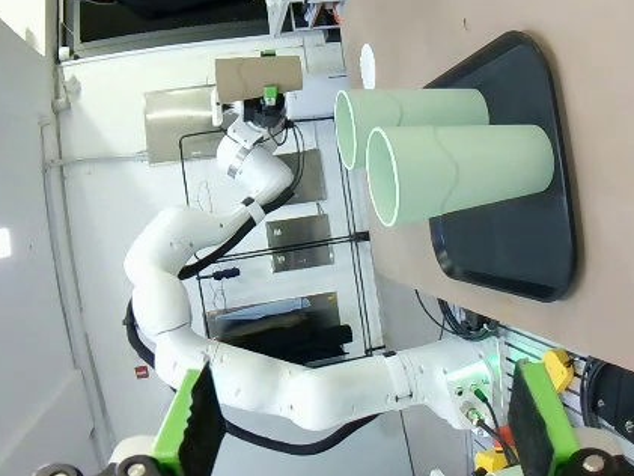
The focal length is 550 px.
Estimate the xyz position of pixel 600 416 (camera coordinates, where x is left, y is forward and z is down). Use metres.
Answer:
(-0.374, 0.638, 0.242)

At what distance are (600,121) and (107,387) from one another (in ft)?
14.454

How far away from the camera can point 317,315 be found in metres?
4.043

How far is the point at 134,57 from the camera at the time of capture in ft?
13.580

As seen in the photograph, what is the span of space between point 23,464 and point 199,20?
358.3 cm

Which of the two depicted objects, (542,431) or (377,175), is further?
(377,175)

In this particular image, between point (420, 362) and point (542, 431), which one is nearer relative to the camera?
point (542, 431)

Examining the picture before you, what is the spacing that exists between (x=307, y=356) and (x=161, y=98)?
89.72 inches

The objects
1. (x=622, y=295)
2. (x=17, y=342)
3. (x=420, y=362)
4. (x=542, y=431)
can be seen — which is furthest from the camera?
(x=17, y=342)

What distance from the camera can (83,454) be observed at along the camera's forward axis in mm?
3681

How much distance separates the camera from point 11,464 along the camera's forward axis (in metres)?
2.548

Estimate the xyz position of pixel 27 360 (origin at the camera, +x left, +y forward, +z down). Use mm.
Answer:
(1833, 3085, 777)

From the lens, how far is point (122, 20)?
418.1 cm

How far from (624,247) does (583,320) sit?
0.311 ft

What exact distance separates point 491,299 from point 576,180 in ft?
0.770

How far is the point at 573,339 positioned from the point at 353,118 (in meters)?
0.308

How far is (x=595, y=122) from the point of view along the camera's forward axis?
399 millimetres

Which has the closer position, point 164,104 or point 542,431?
point 542,431

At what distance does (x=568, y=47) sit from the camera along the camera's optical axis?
0.414 m

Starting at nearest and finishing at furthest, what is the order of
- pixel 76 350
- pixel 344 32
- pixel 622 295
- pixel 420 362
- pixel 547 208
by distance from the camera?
pixel 622 295 → pixel 547 208 → pixel 420 362 → pixel 344 32 → pixel 76 350

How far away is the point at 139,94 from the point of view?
4141 millimetres

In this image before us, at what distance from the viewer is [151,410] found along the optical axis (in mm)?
4173

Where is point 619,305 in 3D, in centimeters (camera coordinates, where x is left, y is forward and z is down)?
(-24.8, 40.3, 5.7)
